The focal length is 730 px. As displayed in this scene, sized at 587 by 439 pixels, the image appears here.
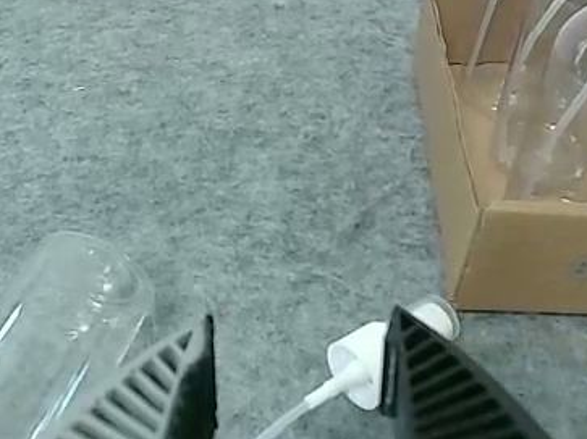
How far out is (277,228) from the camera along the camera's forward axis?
295mm

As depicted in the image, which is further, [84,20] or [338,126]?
[84,20]

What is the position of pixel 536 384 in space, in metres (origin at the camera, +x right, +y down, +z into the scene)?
(0.081, 0.055, 0.244)

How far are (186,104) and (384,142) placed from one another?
0.318 ft

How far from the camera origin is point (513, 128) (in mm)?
299

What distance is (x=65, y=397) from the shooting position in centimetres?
24.2

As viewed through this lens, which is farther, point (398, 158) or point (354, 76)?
point (354, 76)

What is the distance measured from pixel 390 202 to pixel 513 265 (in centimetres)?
7.5

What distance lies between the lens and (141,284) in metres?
0.27

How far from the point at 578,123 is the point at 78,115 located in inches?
8.80

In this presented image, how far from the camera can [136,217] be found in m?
0.30

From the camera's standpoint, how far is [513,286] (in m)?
0.25

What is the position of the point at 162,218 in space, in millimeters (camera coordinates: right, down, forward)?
(-54, 0, 300)

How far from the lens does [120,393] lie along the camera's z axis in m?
0.11

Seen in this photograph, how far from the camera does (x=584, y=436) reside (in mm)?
232

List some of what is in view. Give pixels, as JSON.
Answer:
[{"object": "capless clear bottle", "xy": [25, 383]}]

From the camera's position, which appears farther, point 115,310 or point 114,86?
point 114,86

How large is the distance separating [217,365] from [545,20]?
0.560 ft
